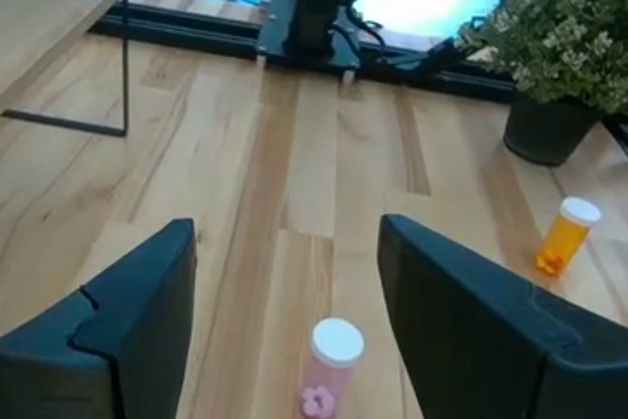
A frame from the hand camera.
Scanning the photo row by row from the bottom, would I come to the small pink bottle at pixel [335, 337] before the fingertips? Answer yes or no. yes
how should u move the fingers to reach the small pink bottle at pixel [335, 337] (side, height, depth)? right: 4.1 cm, then down: 13.7 cm, then forward: 14.1 cm
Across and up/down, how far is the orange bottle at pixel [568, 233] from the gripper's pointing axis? right: 23.9 cm, then down: 14.9 cm
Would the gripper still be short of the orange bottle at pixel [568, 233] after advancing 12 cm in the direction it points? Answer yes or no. yes
